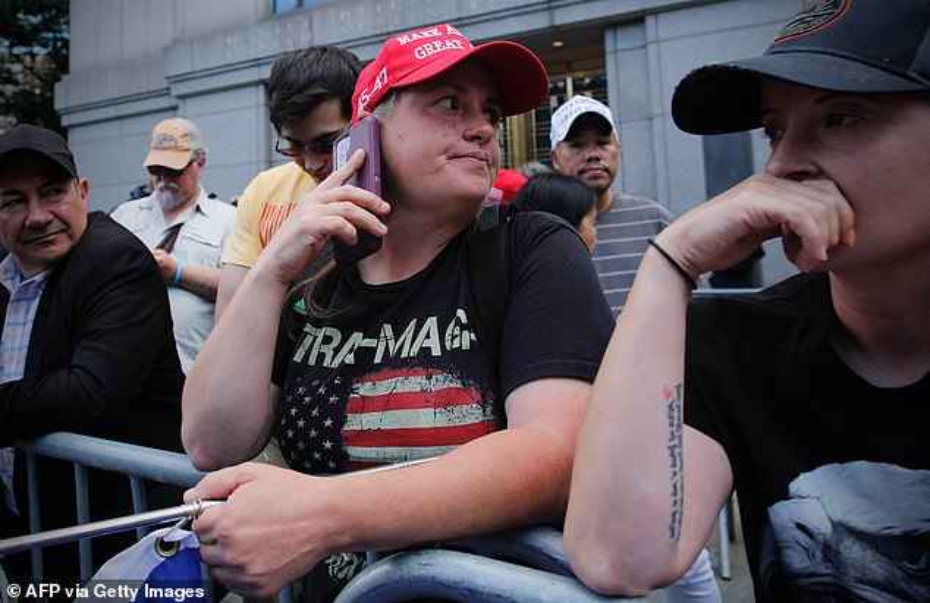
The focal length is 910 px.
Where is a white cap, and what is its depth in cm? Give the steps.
Location: (574, 113)
Edges: (549, 131), (605, 104)
Apparent span = sqrt((605 - 549)**2 + (131 - 104)**2) = 62 px
Real span ~ 15.3 cm
Depth = focal length * real span / apparent span = 910 * 15.3 / 62 = 224.6 cm
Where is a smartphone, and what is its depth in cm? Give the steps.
Location: (360, 179)
Edges: (355, 260), (363, 118)
Apparent span = sqrt((363 - 355)**2 + (260 - 118)**2) = 142 px
Real span ~ 18.2 cm
Depth = focal length * real span / apparent span = 910 * 18.2 / 142 = 116.6 cm
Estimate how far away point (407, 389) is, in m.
1.042
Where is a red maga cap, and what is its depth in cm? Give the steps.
Location: (445, 56)
Edges: (363, 69), (544, 69)
Apparent span = 544 - 363 = 181 px
Real span ~ 23.4 cm
Depth = focal length * real span / apparent span = 910 * 23.4 / 181 = 117.6 cm
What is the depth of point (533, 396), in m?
0.971
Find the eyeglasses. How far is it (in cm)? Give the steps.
Location: (305, 147)
Edges: (275, 148), (332, 145)
Apparent span = sqrt((332 - 275)**2 + (148 - 145)**2) = 57 px
Real span ~ 10.3 cm
Depth = focal length * real span / apparent span = 910 * 10.3 / 57 = 164.4 cm
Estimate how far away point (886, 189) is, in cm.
83.2
